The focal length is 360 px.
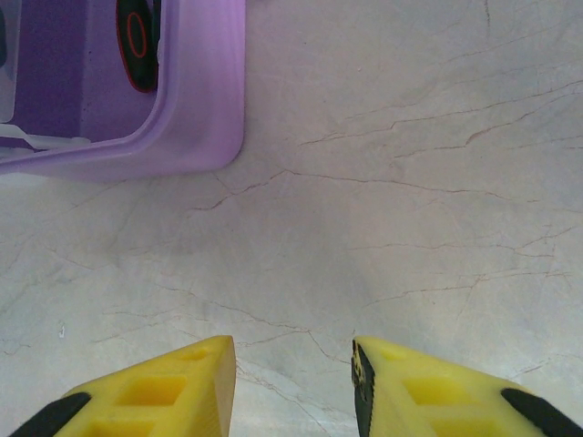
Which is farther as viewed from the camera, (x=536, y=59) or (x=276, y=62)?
(x=276, y=62)

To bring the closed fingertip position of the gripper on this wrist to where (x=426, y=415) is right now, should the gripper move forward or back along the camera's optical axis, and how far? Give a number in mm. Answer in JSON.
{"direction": "back", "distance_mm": 37}

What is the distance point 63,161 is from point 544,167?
21.2 cm

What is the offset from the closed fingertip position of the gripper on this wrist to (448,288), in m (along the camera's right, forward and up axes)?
(0.071, 0.066, 0.005)

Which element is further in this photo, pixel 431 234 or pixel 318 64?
pixel 318 64

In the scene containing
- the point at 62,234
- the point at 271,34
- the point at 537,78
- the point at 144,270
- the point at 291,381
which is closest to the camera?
the point at 537,78

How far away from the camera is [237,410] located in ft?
0.643

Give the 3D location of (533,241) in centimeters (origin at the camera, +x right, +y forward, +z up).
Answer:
(10.3, 14.8, -0.9)

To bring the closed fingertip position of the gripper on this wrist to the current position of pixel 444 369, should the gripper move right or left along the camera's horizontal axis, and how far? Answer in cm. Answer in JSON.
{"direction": "right", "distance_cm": 3.0}

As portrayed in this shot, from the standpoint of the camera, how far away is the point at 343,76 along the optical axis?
0.615 ft

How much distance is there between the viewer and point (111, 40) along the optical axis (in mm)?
259

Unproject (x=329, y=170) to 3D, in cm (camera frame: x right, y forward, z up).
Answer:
(2.2, 18.6, 2.6)

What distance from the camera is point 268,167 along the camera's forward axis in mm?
201

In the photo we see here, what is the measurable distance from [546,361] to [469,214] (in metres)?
0.066

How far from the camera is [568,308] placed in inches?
5.56

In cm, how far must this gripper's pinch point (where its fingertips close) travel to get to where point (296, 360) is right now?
9.9

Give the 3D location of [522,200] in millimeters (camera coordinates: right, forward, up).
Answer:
(100, 151, 8)

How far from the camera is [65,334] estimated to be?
256mm

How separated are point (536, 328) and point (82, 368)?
0.271m

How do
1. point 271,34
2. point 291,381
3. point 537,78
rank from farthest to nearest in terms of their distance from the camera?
1. point 271,34
2. point 291,381
3. point 537,78

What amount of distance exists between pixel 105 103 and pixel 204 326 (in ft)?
0.574

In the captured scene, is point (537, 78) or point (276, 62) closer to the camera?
point (537, 78)

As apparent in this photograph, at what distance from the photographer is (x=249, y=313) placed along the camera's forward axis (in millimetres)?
198

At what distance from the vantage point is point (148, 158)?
167 mm

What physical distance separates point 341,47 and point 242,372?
18.4 cm

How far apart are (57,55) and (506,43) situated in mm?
275

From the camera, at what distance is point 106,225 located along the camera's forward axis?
0.248m
